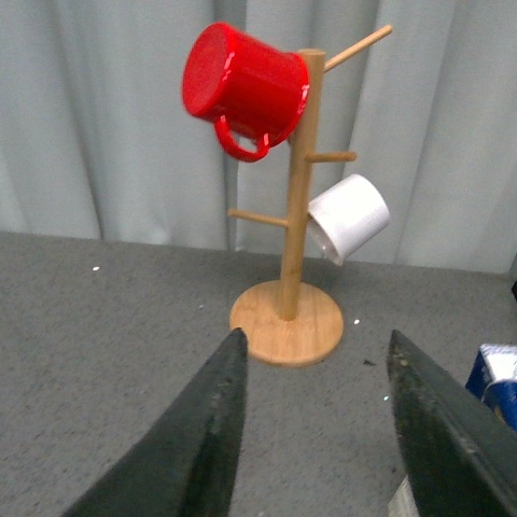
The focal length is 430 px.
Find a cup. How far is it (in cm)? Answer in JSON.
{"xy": [243, 85], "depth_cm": 28.7}
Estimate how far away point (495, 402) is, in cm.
19.9
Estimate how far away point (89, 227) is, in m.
0.61
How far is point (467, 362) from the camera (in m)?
0.47
